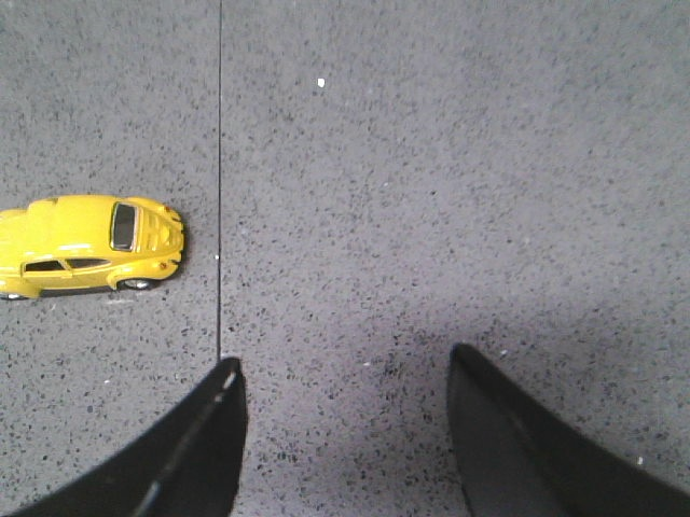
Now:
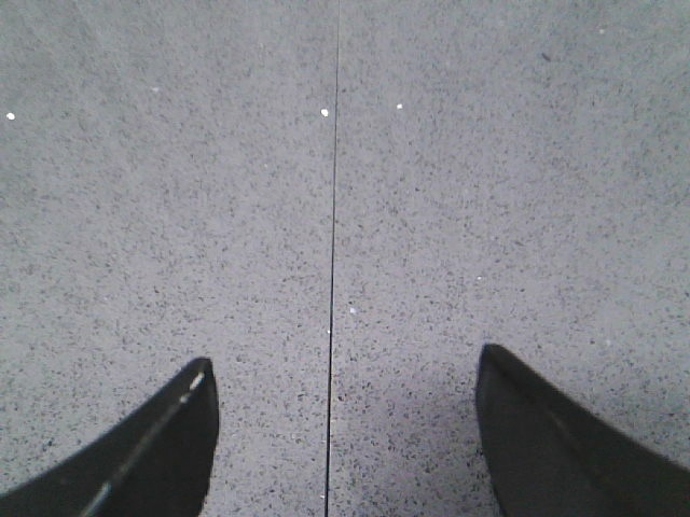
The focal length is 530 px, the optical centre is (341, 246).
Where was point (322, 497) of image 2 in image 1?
hidden
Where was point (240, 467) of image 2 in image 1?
[114, 419]
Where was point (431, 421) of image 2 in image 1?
[334, 344]
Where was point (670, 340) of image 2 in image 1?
[592, 232]
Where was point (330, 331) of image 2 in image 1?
[218, 257]
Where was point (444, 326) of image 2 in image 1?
[348, 240]
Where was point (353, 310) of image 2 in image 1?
[243, 232]
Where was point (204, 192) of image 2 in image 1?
[65, 113]
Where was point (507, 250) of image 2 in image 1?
[415, 151]
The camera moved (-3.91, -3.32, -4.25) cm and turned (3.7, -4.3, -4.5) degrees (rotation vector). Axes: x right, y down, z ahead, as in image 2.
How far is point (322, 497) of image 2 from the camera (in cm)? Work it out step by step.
Match in image 1: hidden, so can't triangulate
Depth ≈ 28.8 cm
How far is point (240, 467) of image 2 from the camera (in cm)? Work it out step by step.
Match in image 1: (114, 419)
Lens distortion: small
Without the rotation = (114, 419) rotated by (-3.7, 4.3, 4.5) degrees = (141, 435)
Parallax in x = 141 − 240 = -99 px
Pixels from centre = 141 − 341 = -200 px
Depth = (focal length × move right − pixels from centre × move ahead) / parallax = (530 × (-3.91) − (-200) × (-4.25)) / (-99) = (-2072.3 − 850) / (-99) = -2922.3 / (-99) = 29.5 cm
